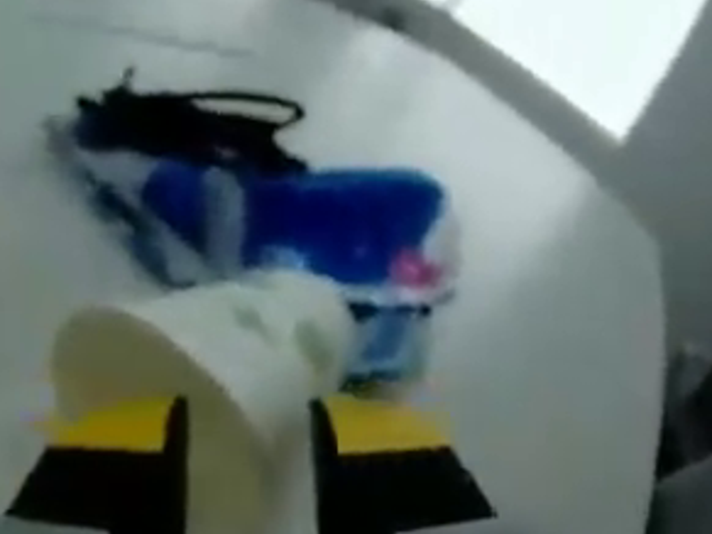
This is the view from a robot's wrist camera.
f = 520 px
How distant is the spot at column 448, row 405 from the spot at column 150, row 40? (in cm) 38.9 centimeters
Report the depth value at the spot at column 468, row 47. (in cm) 245.3 centimeters
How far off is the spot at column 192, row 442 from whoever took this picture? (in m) 0.113 meters
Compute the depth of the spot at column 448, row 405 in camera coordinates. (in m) 0.267 meters
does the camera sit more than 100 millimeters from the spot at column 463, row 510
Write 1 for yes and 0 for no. 0
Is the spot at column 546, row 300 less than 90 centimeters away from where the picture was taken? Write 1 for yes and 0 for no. 1
